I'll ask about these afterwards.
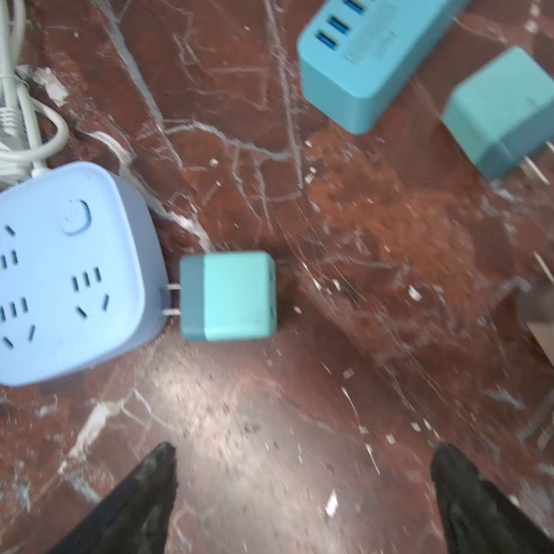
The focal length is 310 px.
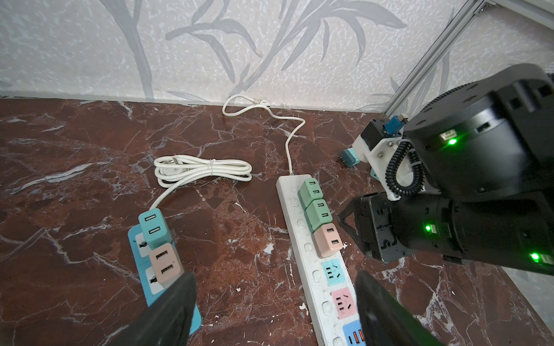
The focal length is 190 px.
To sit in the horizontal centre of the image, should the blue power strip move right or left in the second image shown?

Right.

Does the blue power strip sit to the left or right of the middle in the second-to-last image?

Right.

